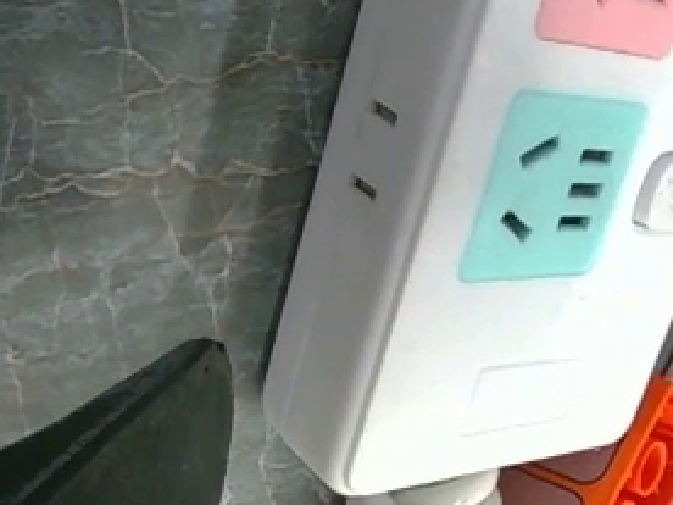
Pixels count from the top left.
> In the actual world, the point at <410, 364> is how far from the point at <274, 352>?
About 3.0 cm apart.
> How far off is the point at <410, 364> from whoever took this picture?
17.6 cm from the camera.
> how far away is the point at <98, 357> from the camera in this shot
That's 18.2 cm.
